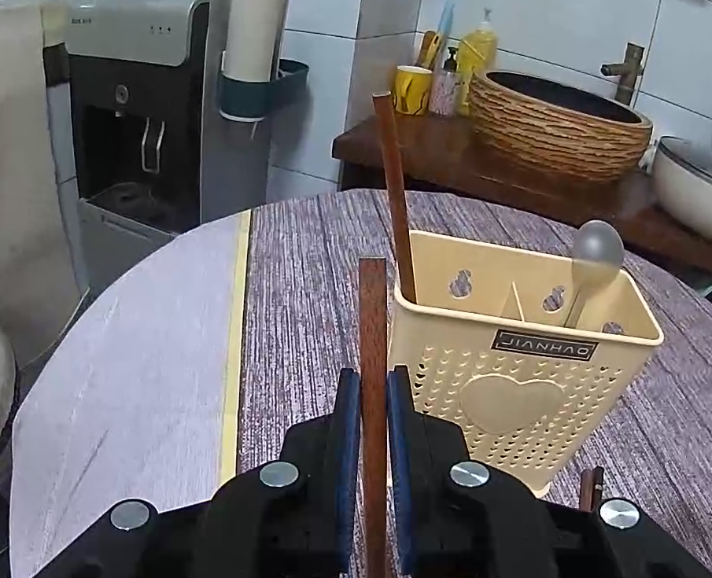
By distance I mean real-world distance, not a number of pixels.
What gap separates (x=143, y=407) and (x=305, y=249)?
0.256 m

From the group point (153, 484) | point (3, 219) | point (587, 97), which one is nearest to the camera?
point (153, 484)

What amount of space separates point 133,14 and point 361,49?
16.97 inches

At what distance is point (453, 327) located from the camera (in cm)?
21.3

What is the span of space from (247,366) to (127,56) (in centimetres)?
58.9

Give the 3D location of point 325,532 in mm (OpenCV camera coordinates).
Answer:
(-5, 37, 67)

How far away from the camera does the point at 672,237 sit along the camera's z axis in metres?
0.700

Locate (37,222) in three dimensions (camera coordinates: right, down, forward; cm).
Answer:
(-63.8, -12.1, 80.5)

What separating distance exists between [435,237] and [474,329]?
0.070m

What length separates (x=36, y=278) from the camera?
84.3 centimetres

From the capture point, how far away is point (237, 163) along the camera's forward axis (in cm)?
87.4

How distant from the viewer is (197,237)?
0.507m

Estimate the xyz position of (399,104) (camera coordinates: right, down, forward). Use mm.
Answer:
(97, -421, 1043)

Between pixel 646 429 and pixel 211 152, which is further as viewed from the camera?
pixel 211 152

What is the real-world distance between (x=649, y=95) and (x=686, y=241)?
1.616 ft

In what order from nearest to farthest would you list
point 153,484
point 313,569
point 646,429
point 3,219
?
point 313,569, point 153,484, point 646,429, point 3,219

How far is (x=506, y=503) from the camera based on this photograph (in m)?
0.066

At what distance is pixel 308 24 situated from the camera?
810mm

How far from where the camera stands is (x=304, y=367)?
0.380m

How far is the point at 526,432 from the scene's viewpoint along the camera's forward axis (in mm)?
257

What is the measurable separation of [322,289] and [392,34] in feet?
2.447

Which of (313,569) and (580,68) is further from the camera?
(580,68)
